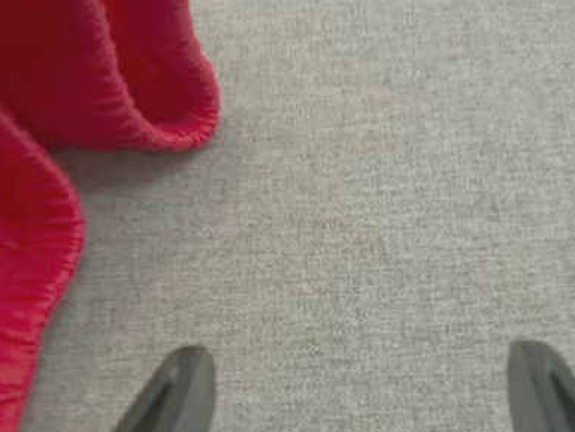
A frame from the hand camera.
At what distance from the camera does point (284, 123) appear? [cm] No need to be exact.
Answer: 19 centimetres.
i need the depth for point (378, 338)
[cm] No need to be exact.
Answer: 15 centimetres.
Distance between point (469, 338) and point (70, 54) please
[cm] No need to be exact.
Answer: 10 centimetres.
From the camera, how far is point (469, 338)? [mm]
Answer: 145 millimetres.
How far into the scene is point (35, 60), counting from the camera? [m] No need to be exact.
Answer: 0.17 metres.
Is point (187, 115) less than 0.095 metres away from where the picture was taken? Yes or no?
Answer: No.
